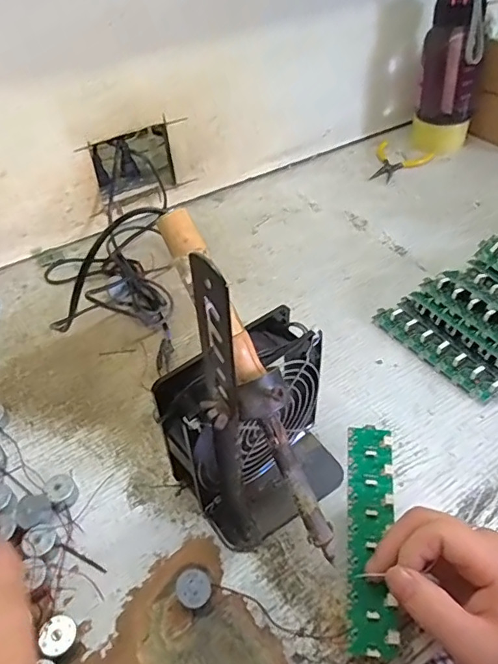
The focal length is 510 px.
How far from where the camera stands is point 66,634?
0.320 metres

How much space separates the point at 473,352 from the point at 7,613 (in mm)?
427

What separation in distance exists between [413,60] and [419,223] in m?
0.302

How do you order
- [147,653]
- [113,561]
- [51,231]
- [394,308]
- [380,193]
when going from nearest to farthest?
[147,653]
[113,561]
[394,308]
[51,231]
[380,193]

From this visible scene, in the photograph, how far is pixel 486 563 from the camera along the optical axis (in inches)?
10.90

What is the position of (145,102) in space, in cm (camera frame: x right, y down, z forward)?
(-12.5, -27.8, 61.6)

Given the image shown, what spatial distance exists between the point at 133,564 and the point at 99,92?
0.502 meters

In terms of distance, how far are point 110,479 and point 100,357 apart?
141 millimetres

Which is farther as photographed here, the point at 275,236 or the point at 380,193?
the point at 380,193

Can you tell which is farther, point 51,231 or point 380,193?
point 380,193

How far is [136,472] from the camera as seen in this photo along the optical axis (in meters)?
0.415

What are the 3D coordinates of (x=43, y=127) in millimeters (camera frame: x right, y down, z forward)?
(-229, -229, 566)

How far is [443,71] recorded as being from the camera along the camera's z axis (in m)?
0.779

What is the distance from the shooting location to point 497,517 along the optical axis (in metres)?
0.377

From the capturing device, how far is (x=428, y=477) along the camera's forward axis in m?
0.401

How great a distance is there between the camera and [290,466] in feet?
0.928

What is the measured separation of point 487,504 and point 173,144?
54.6cm

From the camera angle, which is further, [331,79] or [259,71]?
[331,79]

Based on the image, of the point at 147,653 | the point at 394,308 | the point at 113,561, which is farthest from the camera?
the point at 394,308

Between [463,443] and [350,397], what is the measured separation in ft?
0.331

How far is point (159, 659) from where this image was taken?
320mm

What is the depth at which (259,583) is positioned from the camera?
0.350 m

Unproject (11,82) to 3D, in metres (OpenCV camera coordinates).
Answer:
(-0.249, -0.262, 0.533)
